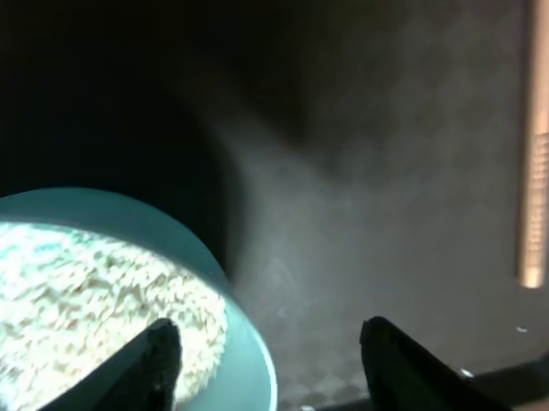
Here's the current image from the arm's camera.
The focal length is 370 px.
If a robot sorting these two by position mixed up its rule and ordered them left-to-right instead of right-to-left, which comes first, the wooden stick located at x=547, y=33 or the rice located at x=54, y=291? the rice
If the wooden stick located at x=547, y=33 were moved to the opposite side of the gripper, would it then be to the left of the gripper from the camera's view? yes
Shifting the gripper to the camera's right: is that moving closer to the rice located at x=54, y=291? no
